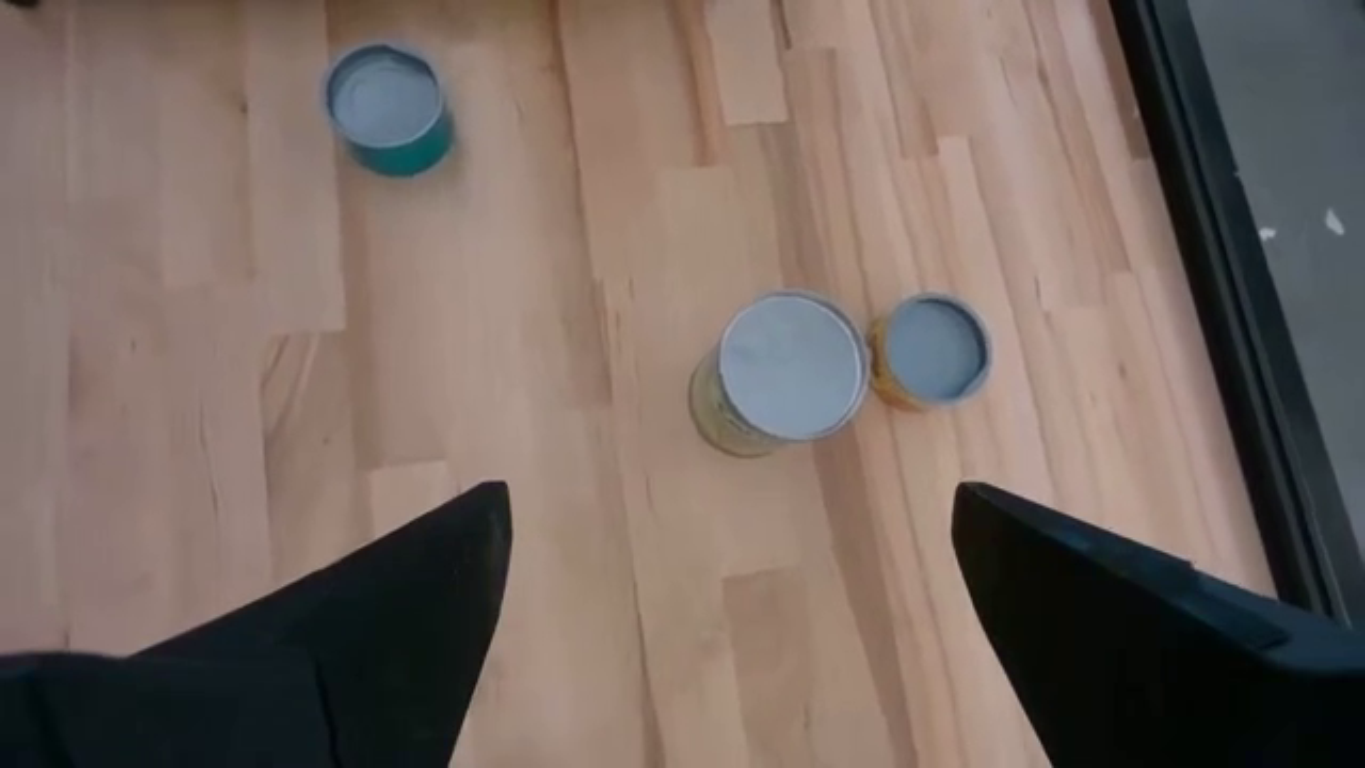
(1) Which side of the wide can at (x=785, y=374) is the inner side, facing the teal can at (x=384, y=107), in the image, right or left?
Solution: left
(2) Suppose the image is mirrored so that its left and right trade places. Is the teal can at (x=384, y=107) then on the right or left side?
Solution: right
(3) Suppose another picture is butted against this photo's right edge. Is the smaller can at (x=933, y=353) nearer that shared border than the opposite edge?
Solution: yes
